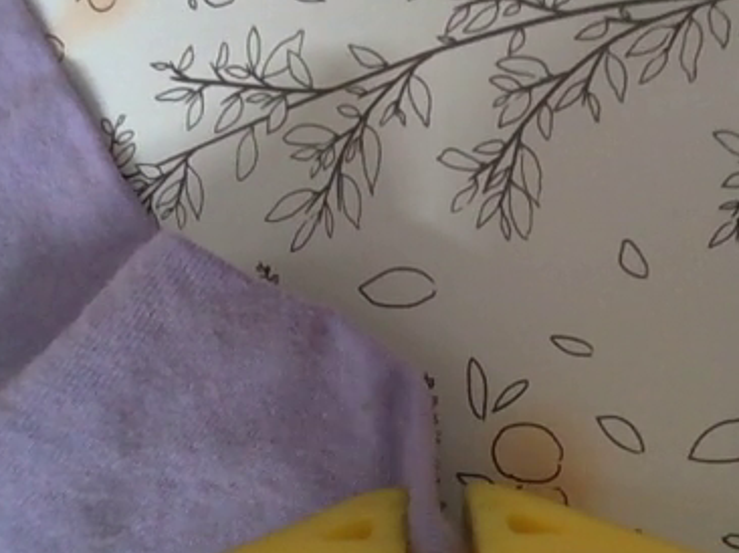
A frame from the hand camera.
1. Should the hand be moved left or right to match up with the lilac hem @ 243,404?
Left
2. what's the forward distance to the lilac hem @ 243,404 from the fingertips along the gripper's axis
I need it in centimeters. Say it as you would aloud.
One centimetre
